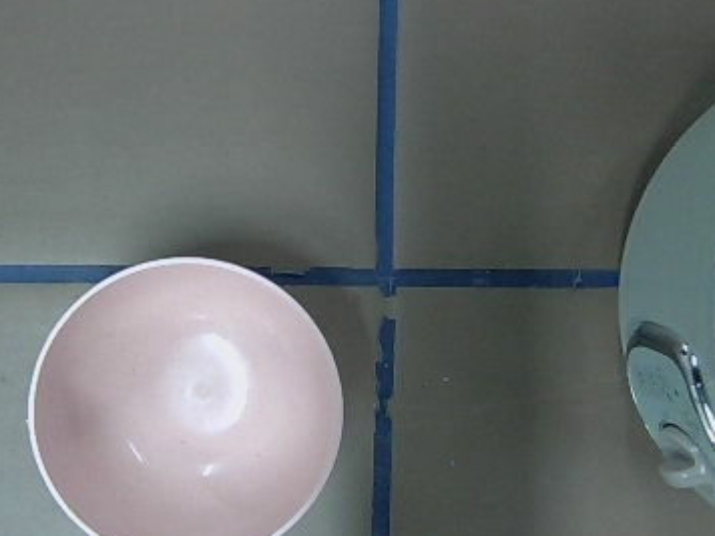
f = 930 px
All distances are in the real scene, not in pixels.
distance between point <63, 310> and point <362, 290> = 16.2 centimeters
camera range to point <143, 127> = 49.4 centimeters
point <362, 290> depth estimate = 50.5 centimeters
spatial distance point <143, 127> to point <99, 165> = 3.1 centimeters
